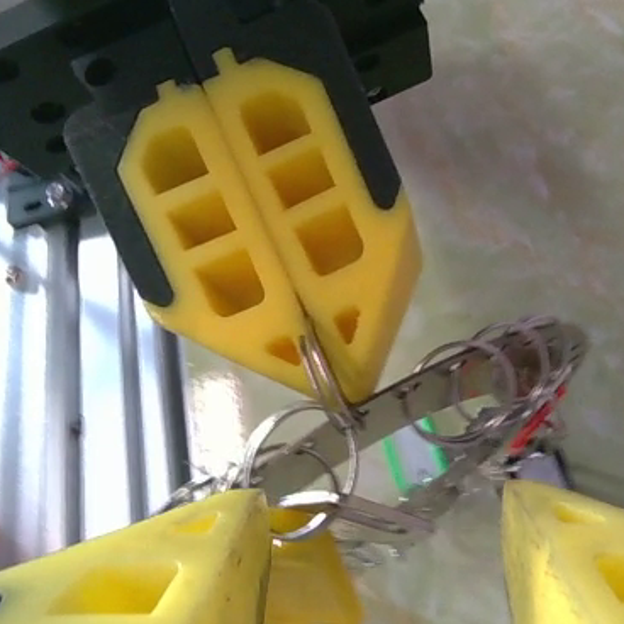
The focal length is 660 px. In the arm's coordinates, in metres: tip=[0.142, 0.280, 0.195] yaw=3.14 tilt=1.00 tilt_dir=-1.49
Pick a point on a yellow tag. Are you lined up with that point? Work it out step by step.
Yellow tag: at (312, 590)
Spot straight below the gripper: (449, 615)
Offset right in the picture ≈ -0.020 m
Offset up in the picture ≈ -0.005 m, after correcting for the viewing angle (in raw pixels, the point is above the landing spot)
Picture right, in the arm's axes = (cos(yaw), sin(yaw)) = (cos(3.14), sin(3.14)) = (-1.000, 0.002)
Picture up, in the arm's axes = (-sin(yaw), cos(yaw)) = (-0.002, -1.000)
Move = offset right × picture right + offset up × picture up = -0.020 × (-1.000, 0.002) + (-0.005) × (-0.002, -1.000) = (0.020, 0.005) m
New position = tip + move = (0.142, 0.280) + (0.020, 0.005) = (0.162, 0.285) m
Length of the move = √(0.020² + 0.005²) = 0.021 m
Lined up (within 0.02 m)? 0.021 ≥ 0.02, so no
